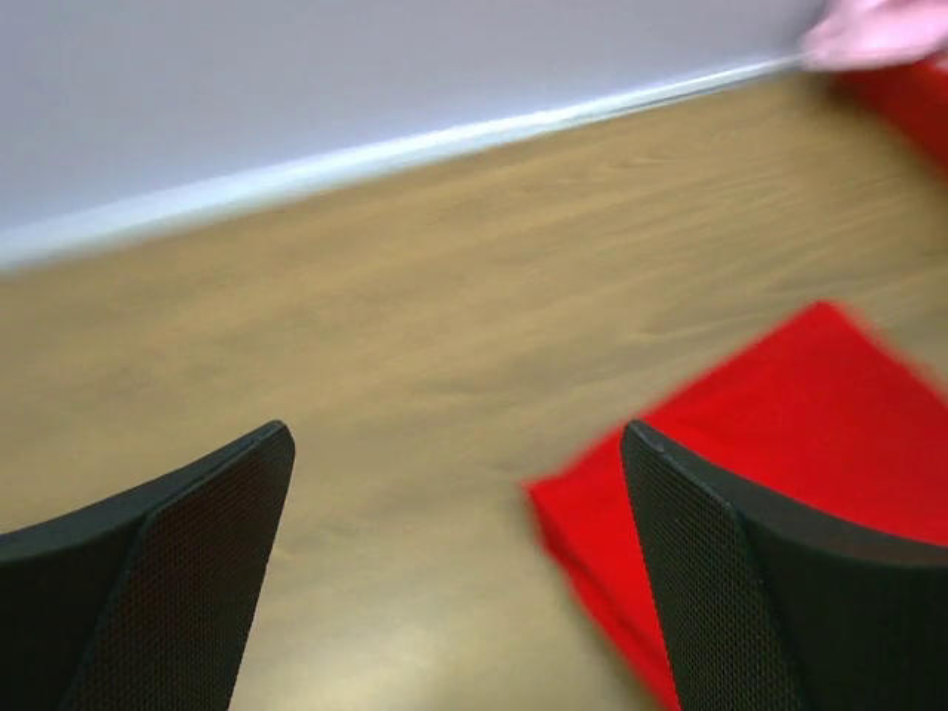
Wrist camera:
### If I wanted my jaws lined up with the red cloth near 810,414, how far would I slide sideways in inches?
9.4 inches right.

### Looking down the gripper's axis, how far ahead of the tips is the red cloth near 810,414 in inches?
5.8 inches.

